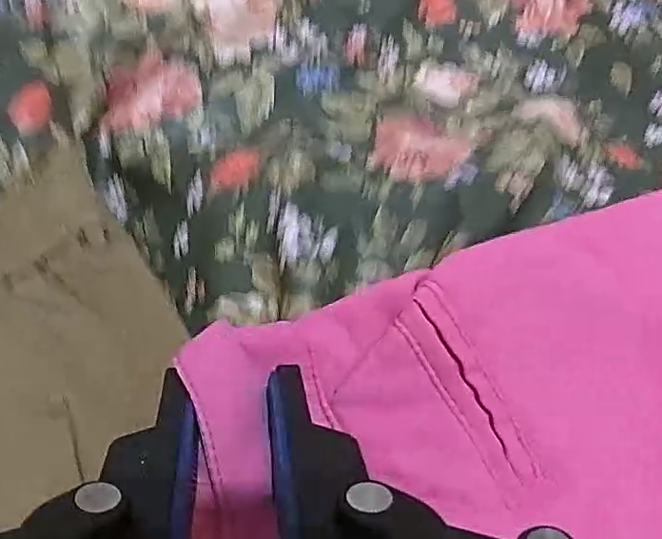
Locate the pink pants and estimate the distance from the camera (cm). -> 629,387, 15.4 cm
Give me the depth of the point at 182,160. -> 25.8 cm
